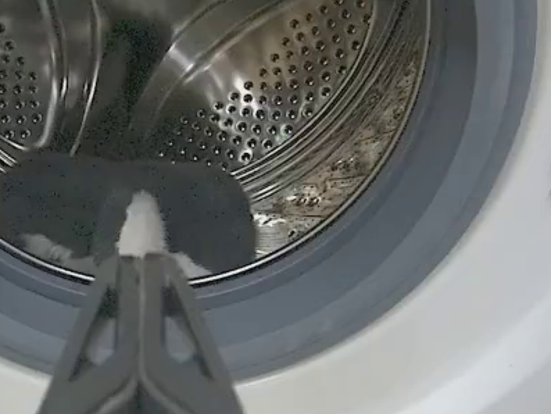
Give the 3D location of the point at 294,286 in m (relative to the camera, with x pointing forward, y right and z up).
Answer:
(0.419, 0.010, -0.048)

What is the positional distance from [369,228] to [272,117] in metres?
0.369

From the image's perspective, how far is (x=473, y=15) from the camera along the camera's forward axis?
1.064ft

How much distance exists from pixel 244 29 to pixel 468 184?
0.404 m

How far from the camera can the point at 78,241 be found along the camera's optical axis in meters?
0.484

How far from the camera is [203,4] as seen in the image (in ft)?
2.244

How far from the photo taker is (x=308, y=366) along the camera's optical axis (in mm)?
405

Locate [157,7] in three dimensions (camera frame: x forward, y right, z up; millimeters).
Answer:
(676, -119, 198)

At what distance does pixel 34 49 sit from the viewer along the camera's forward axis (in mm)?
672

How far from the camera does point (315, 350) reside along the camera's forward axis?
0.396 metres

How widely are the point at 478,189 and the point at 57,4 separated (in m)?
0.472

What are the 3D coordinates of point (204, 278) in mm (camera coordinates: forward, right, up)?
(458, -49, -48)

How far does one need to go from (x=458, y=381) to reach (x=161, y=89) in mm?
435

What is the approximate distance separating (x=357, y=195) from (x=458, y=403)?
5.31 inches

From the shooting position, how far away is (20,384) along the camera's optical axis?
37.6 cm

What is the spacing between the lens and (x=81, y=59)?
2.242ft

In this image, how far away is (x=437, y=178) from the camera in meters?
0.366

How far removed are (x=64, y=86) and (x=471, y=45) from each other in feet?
1.560
